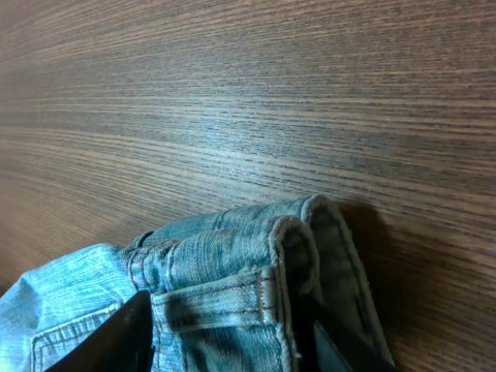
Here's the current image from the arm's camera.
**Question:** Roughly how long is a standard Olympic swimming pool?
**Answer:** An Olympic swimming pool is 50 metres long.

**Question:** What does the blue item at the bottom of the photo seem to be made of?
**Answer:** It seems to be made of denim.

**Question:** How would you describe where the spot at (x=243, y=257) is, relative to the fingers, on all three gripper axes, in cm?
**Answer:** 0.4 cm right, 2.0 cm up and 0.3 cm back, relative to the hand.

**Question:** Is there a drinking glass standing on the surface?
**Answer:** No, there isn't one.

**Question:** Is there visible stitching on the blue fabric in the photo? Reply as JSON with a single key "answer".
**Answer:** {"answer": "yes"}

